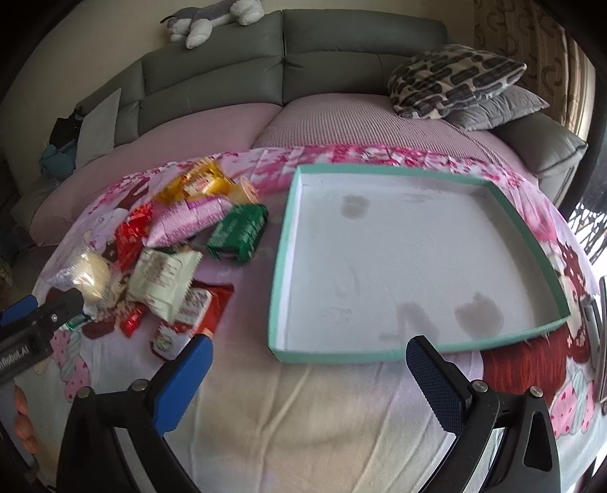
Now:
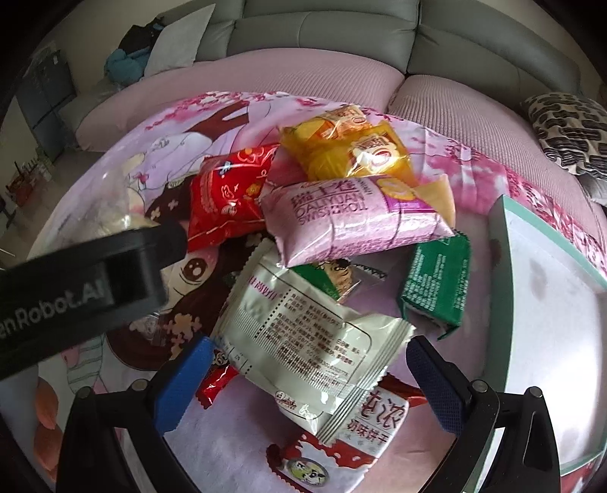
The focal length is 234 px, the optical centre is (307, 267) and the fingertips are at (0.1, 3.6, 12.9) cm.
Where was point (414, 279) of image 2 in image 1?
[214, 236]
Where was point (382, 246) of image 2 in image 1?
[194, 227]
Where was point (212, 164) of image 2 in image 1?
[123, 220]
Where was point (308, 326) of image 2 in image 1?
[157, 264]
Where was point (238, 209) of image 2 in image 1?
[137, 238]
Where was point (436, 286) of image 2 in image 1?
[226, 234]
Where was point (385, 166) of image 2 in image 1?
[205, 188]
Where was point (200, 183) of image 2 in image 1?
[118, 231]
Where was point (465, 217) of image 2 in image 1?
[279, 194]
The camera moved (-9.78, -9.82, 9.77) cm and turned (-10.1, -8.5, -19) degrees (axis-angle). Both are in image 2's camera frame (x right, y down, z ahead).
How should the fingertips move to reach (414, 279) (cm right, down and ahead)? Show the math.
Same point in image 1: (214, 236)
Lens distortion: too large to triangulate
Depth by eye ≈ 11.9 cm
Right of the camera ≈ 5.8 cm
Down from the camera ≈ 0.6 cm
From the fingertips = (right, down, depth) − fingertips = (5.8, 0.6, 11.9) − (0.1, 3.6, 12.9) = (5.7, -3.0, -1.0) cm
Between the fingers? no
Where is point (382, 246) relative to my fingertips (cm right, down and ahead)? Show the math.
Same point in image 1: (194, 227)
Lens distortion: too large to triangulate
Depth by eye ≈ 11.9 cm
Right of the camera ≈ 4.0 cm
Down from the camera ≈ -1.1 cm
From the fingertips = (right, down, depth) − fingertips = (4.0, -1.1, 11.9) − (0.1, 3.6, 12.9) = (3.9, -4.7, -1.0) cm
Between the fingers? no
